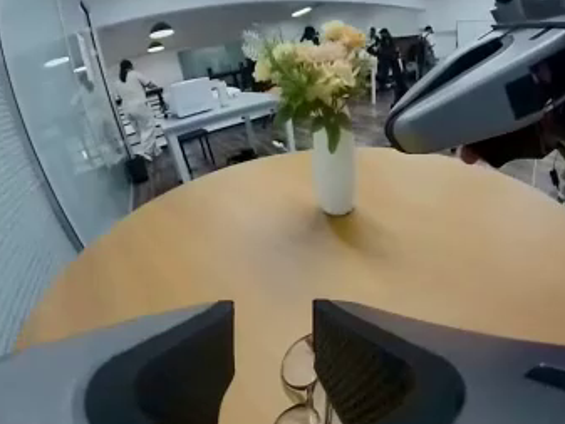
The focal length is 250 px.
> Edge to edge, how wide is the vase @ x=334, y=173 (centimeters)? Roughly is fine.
8 centimeters wide.
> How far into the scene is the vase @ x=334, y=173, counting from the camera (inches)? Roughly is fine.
Looks like 17 inches.
